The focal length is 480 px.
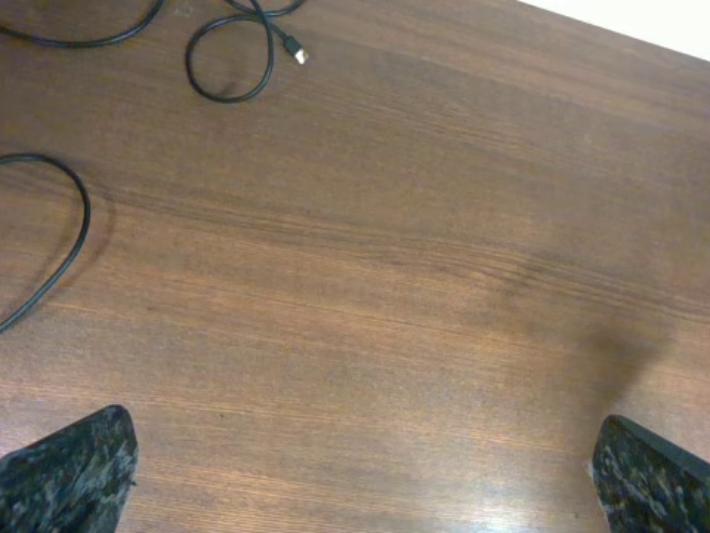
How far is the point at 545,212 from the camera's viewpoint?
0.576 m

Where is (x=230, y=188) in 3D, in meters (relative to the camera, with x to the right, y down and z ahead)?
(-0.130, -0.081, 0.506)

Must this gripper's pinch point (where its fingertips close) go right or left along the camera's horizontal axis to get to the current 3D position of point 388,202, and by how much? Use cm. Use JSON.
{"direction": "right", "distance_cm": 3.4}

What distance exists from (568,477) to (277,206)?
421mm

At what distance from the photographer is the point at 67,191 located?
47.4 centimetres

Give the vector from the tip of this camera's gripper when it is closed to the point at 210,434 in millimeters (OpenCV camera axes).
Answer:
(-135, 120, 348)

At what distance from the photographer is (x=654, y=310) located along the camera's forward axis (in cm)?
57.0

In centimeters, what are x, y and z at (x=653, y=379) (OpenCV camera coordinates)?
(35.0, 13.3, 54.5)

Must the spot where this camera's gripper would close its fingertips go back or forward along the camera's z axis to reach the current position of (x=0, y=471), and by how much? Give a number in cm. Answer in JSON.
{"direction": "back", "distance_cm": 2.8}

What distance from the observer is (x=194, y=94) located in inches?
20.75

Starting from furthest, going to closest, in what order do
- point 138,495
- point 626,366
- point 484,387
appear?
point 626,366 > point 484,387 > point 138,495

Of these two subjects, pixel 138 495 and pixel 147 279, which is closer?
pixel 138 495

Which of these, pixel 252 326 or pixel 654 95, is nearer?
pixel 252 326

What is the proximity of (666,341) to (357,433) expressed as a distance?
1.291ft

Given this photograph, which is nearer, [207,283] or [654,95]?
[207,283]

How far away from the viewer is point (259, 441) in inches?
17.69

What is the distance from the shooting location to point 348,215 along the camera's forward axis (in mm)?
524

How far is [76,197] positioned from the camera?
47.4 centimetres

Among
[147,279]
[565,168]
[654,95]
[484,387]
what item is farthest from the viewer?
[654,95]

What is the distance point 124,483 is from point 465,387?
0.444m

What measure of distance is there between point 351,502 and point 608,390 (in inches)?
12.34

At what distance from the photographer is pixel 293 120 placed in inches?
21.31

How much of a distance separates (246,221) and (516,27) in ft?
1.502

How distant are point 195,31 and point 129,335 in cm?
34.3

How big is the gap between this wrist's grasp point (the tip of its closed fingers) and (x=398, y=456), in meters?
0.406

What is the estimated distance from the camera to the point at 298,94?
1.811 feet

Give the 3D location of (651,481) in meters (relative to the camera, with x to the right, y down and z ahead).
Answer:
(0.049, 0.036, 0.077)
